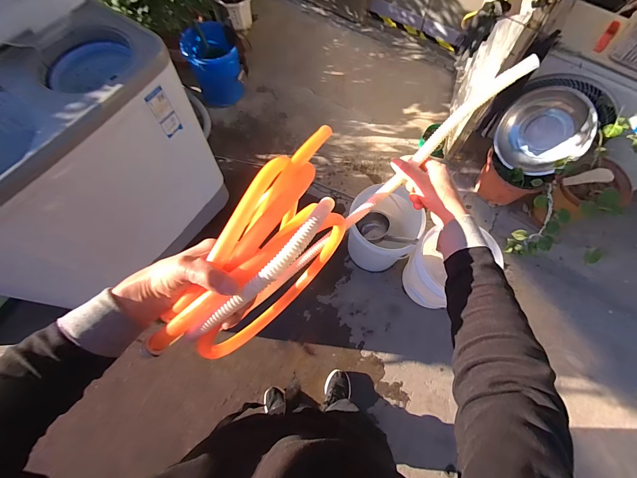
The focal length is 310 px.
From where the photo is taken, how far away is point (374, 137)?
6.122 ft

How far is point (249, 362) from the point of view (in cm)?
137.8

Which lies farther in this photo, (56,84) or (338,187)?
(338,187)

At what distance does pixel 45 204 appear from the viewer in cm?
87.6

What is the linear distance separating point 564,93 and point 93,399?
242.3 cm

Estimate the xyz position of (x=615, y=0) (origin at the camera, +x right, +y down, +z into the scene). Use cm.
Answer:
(125.8, -100.8, 132.1)

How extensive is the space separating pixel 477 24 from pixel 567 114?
0.65 meters

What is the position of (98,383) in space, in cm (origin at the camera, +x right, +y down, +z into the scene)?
(-97.9, 64.4, 139.5)

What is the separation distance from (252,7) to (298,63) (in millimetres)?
510

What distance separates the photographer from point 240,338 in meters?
0.52

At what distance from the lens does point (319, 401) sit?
1.34m

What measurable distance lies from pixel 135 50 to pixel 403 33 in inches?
70.48

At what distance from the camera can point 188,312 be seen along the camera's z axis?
1.077 feet

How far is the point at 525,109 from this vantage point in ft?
4.63

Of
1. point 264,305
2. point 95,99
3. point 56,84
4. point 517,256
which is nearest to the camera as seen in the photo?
point 264,305

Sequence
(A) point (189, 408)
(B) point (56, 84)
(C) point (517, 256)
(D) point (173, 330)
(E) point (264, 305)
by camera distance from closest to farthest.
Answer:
(D) point (173, 330)
(E) point (264, 305)
(B) point (56, 84)
(A) point (189, 408)
(C) point (517, 256)

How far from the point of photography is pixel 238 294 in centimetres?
31.4

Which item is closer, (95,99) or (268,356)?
(95,99)

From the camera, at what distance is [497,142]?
150.5 centimetres

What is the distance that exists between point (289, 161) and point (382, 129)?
1.67 meters

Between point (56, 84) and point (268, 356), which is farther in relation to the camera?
point (268, 356)

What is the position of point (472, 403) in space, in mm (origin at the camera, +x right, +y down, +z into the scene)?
(150, 160, 304)

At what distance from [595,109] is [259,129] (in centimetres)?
155.6
